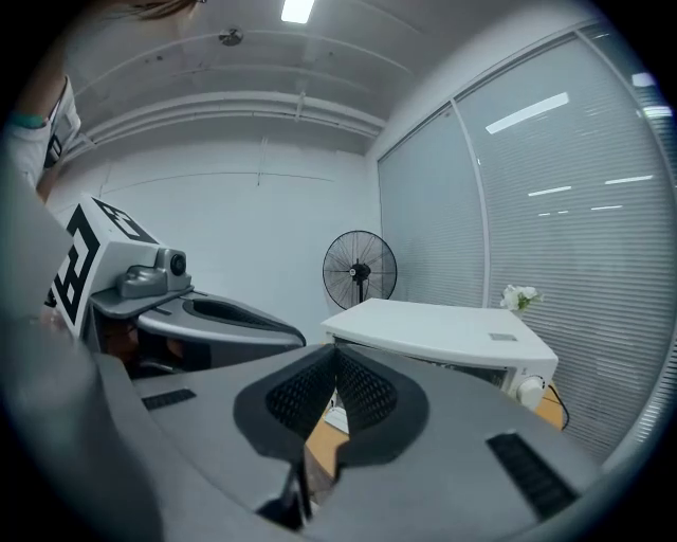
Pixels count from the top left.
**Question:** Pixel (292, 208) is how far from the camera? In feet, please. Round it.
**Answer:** about 5 feet

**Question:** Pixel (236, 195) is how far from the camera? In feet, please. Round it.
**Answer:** about 5 feet

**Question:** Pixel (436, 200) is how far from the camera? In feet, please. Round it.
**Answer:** about 3 feet

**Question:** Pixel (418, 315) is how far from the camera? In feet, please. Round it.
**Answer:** about 1 foot

